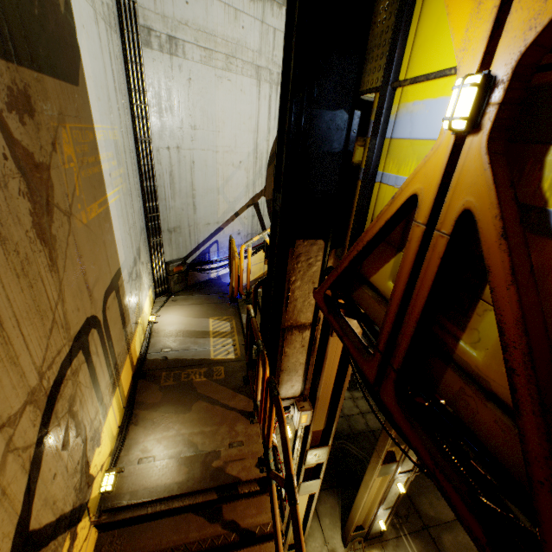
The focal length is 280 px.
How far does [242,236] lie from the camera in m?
8.20

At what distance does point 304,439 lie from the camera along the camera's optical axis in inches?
194

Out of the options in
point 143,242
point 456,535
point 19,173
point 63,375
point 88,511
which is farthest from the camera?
point 456,535

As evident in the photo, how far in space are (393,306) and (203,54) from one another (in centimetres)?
646

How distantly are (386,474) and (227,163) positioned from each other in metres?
8.01

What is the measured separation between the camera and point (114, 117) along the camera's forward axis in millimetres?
4055

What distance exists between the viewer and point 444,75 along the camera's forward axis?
4.54ft

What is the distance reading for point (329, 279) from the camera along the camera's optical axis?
98.0 inches

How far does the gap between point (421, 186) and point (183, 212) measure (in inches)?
234

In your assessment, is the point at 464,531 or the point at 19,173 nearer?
the point at 19,173

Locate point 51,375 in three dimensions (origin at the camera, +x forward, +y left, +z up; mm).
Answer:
(2227, 1805, -796)

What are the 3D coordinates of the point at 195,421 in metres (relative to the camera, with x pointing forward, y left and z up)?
(3.91, 1.14, -2.06)

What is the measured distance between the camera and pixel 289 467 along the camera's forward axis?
241cm

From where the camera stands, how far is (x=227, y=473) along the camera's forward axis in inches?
132

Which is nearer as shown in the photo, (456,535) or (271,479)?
(271,479)

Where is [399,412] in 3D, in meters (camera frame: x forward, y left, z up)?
(1.62, -0.72, -0.80)

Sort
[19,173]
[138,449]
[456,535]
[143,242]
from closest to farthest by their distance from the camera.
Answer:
1. [19,173]
2. [138,449]
3. [143,242]
4. [456,535]

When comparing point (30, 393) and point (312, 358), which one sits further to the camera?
point (312, 358)

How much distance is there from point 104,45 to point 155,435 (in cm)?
527

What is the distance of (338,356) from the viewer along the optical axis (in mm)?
4242

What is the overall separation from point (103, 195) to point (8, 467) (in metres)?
2.88

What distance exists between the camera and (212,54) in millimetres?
5710

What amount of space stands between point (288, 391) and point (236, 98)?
6424 mm
